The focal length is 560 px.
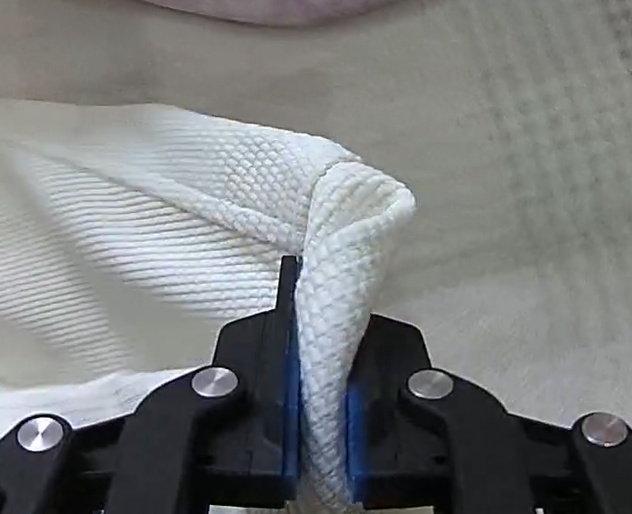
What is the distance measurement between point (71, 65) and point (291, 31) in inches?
4.45

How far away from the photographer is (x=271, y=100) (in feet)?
0.672

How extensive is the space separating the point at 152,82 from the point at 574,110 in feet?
0.553

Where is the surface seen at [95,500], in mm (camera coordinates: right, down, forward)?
(-32, 39, 75)

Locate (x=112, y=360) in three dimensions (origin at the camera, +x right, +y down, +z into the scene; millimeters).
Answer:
(-86, 47, 228)

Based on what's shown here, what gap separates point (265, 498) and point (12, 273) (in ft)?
0.594

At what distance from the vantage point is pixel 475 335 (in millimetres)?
187

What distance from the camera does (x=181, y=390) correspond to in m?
0.084

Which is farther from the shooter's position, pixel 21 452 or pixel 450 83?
pixel 450 83

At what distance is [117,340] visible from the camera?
22.3 centimetres

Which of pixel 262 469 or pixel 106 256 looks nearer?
pixel 262 469

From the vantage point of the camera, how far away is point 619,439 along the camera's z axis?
0.070m

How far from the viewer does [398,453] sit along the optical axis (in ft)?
0.260

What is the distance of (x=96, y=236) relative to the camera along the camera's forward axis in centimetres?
20.0

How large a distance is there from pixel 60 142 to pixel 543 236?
189 mm

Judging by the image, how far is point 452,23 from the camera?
187 mm

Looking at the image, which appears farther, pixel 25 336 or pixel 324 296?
pixel 25 336

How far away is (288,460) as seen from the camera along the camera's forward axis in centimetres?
7.9

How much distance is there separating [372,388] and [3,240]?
0.630 ft

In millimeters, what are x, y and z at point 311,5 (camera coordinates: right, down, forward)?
(-2, -91, 190)

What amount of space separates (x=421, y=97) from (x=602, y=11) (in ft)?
0.254

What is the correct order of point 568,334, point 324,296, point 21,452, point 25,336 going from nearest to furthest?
point 21,452 < point 324,296 < point 568,334 < point 25,336

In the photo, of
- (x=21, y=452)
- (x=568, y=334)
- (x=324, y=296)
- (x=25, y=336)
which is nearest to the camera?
(x=21, y=452)
